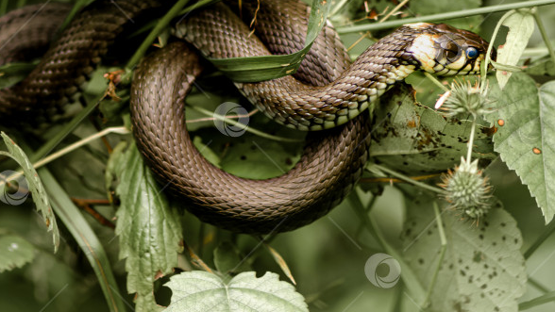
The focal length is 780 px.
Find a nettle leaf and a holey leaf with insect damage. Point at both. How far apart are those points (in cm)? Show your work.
Nettle leaf: pixel (143, 222), depth ≈ 24.5 cm
Holey leaf with insect damage: pixel (548, 137), depth ≈ 23.3 cm
Difference across the image ≈ 12.6 cm
Depth difference = 24.5 - 23.3 = 1.2 cm
Distance = √(difference across the image² + depth difference²) = √(12.6² + 1.2²) = 12.7 cm
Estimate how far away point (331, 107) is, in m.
0.237
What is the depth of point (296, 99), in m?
0.242
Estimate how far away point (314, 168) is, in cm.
24.4
